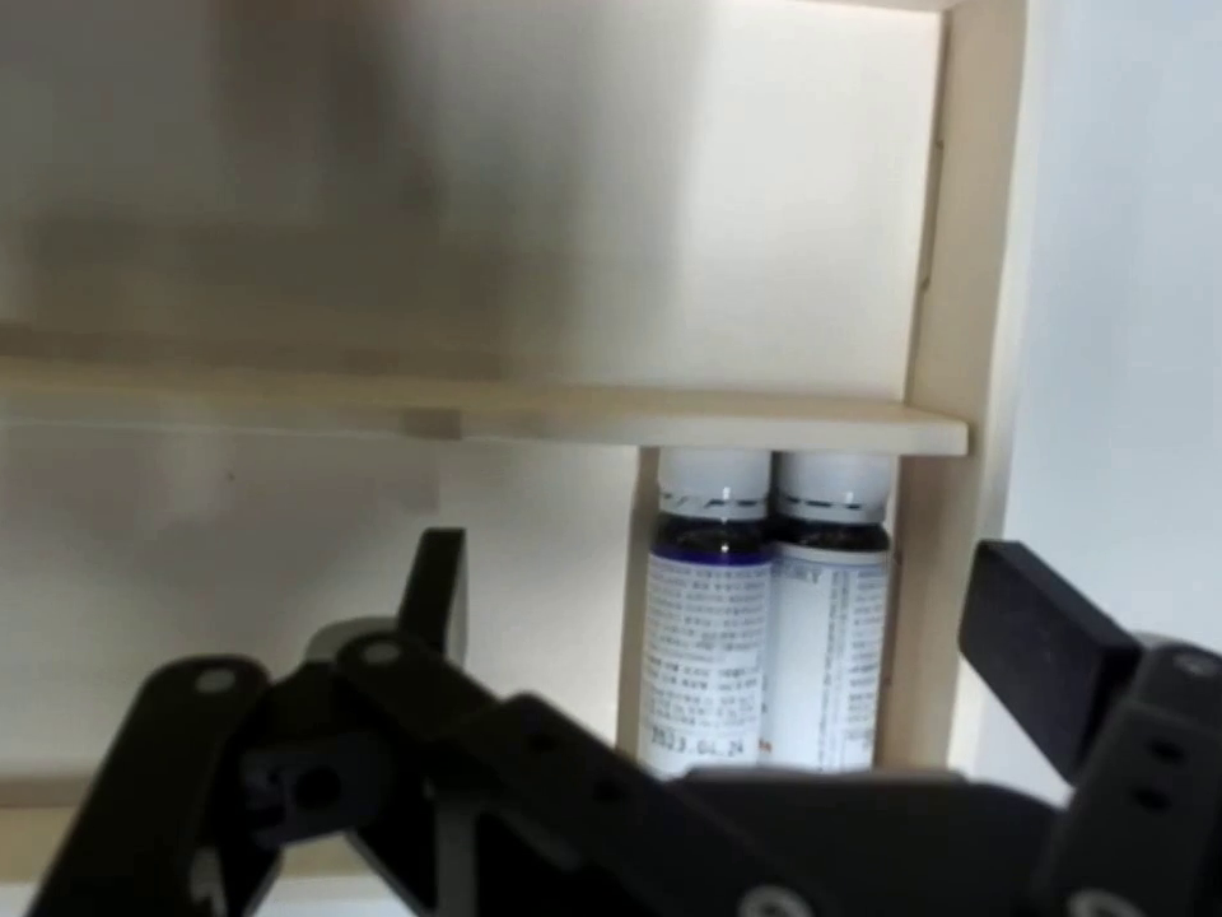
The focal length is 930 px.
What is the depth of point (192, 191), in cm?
17.5
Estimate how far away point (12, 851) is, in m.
0.18
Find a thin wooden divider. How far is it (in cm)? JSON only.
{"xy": [299, 406], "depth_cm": 16.2}
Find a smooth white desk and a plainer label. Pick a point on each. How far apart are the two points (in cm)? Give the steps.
Smooth white desk: at (1152, 320), depth ≈ 20.5 cm
Plainer label: at (829, 656), depth ≈ 17.6 cm
Offset in the image plane ≈ 10.5 cm
Depth offset = 20.5 − 17.6 = 2.9 cm
Straight-line distance = √(offset in the image plane² + depth offset²) = √(10.5² + 2.9²) = 10.9 cm
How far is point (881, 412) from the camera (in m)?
0.18
